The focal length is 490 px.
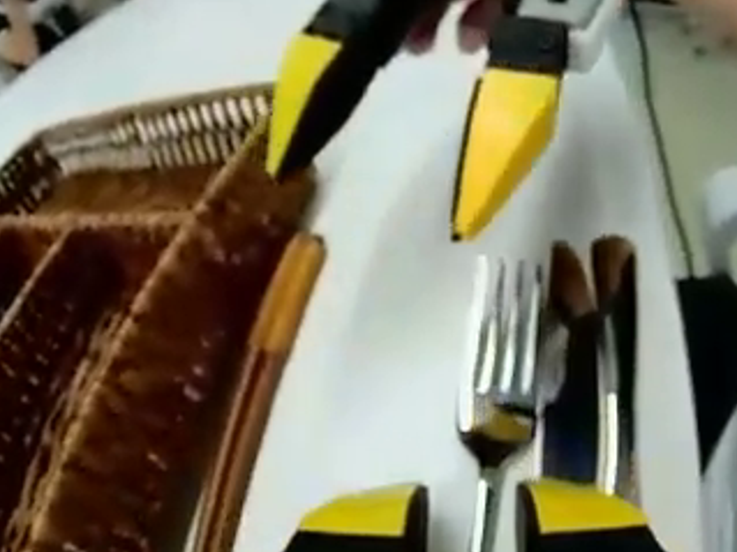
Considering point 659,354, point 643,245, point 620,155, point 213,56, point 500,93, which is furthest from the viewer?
point 213,56

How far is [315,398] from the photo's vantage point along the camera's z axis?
165 mm

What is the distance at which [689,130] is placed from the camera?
133.3 centimetres

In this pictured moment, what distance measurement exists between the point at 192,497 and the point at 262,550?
3.2 centimetres

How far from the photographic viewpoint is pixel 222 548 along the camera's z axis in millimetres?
133

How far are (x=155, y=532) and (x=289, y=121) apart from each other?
0.14 meters

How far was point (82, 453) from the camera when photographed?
0.371ft

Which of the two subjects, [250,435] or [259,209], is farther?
[259,209]

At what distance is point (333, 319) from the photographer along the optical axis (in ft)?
0.61

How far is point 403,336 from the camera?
0.571ft

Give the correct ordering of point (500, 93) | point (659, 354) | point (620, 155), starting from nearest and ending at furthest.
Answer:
point (500, 93)
point (659, 354)
point (620, 155)

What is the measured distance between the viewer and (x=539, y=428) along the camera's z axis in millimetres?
139

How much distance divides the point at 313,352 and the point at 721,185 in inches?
14.02

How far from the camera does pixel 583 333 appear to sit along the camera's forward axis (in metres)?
0.16

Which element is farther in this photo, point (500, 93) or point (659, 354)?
point (659, 354)

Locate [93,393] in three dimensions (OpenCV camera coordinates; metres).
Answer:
(-0.080, 0.032, 0.121)

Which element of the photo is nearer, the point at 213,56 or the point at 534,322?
the point at 534,322

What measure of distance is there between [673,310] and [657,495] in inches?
2.82

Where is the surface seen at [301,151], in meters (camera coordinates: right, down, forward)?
(-0.022, -0.040, 0.152)

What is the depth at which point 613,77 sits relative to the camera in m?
0.27

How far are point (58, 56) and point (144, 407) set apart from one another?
100.7 centimetres

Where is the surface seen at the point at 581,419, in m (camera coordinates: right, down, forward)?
(0.065, 0.045, 0.137)

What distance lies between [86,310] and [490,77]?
0.651 feet
